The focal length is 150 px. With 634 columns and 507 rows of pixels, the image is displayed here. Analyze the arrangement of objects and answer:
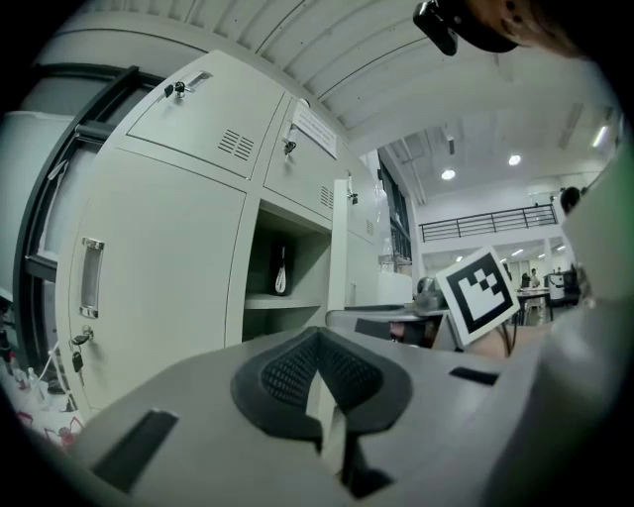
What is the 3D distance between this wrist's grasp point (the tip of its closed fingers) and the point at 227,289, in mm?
195

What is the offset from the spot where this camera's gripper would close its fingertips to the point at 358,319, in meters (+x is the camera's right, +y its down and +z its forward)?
(0.037, 0.014, 0.035)

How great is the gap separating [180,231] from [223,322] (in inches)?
6.35

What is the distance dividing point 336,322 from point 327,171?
1.539 ft

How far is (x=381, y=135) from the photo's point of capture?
1.19 metres

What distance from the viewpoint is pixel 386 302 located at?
641 millimetres

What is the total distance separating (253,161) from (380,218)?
2.781 ft

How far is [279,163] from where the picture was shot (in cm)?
33.1

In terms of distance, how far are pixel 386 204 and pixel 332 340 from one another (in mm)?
1235

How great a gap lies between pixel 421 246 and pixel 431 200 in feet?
6.56

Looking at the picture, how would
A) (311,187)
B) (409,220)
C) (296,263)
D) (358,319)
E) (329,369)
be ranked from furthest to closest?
(409,220), (296,263), (311,187), (358,319), (329,369)

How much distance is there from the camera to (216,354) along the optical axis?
0.204 ft

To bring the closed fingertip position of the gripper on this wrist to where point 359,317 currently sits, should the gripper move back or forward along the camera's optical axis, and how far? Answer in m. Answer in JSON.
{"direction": "forward", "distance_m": 0.035}

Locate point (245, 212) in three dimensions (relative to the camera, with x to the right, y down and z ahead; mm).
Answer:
(-132, -79, 264)

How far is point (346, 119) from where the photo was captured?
1299mm

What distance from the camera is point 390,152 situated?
357.4 centimetres

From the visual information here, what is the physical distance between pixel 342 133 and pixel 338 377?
6.225 ft

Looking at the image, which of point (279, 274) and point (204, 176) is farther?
point (279, 274)

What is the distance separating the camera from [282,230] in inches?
19.94

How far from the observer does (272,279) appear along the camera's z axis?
0.49 metres

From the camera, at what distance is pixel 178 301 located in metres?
0.17

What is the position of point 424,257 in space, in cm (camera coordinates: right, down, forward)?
(431.8, 15.8, 515.8)

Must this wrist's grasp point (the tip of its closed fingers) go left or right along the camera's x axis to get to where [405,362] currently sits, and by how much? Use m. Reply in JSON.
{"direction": "right", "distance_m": 0.035}

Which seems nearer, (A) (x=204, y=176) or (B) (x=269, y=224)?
(A) (x=204, y=176)

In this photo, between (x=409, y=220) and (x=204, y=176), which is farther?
(x=409, y=220)

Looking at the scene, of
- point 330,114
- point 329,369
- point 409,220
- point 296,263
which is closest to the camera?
point 329,369

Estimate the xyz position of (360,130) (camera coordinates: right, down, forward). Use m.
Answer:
(0.483, -1.327, 1.302)
